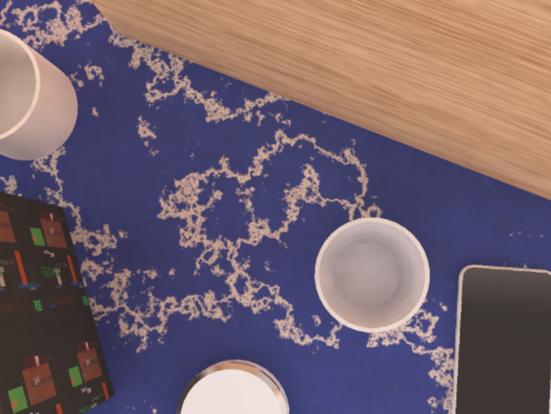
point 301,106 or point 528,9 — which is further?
point 301,106

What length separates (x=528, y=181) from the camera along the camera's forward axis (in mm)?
586

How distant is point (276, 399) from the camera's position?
586 mm

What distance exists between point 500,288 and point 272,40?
273mm

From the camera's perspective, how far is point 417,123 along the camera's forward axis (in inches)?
21.51

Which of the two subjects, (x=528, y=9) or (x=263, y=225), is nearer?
(x=528, y=9)

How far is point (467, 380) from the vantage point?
1.982 feet

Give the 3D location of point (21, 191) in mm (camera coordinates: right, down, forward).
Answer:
(-210, -12, 649)

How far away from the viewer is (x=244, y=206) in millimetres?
636

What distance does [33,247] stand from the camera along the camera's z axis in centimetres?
55.0

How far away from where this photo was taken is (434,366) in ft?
2.017

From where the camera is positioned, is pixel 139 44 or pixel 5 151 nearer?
pixel 5 151

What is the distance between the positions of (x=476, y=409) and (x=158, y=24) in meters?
0.375

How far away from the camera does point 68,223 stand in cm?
64.4

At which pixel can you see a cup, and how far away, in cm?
[372, 274], 62.0 cm

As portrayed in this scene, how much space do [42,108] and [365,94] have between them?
23.9cm

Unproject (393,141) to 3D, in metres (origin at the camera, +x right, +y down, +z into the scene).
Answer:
(0.095, -0.053, 0.633)

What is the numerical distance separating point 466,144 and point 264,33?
0.170m
